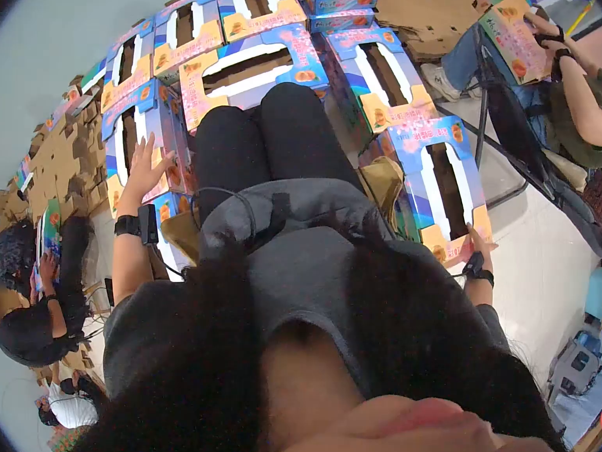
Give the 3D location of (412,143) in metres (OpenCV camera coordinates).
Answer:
(0.278, -0.207, 0.530)

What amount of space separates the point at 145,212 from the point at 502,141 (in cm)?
102.0

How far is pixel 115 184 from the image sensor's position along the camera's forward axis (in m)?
0.561

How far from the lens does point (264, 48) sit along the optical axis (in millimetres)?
531

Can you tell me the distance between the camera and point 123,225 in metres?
0.343

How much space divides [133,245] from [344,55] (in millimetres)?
758

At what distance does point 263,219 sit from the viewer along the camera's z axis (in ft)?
1.428

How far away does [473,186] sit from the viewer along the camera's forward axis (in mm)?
533

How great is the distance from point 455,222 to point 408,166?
0.207 metres

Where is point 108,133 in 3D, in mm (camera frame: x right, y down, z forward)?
(-631, -300, 549)

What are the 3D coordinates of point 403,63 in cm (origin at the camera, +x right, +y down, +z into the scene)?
(33.0, -52.7, 59.5)

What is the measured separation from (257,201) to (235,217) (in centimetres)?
5.0

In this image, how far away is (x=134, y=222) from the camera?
1.162ft

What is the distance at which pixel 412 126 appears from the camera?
525 mm

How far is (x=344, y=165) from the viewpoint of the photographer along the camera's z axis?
476 millimetres

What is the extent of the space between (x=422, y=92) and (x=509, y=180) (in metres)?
0.808

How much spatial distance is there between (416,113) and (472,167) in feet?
0.771

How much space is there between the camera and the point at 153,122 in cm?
56.8
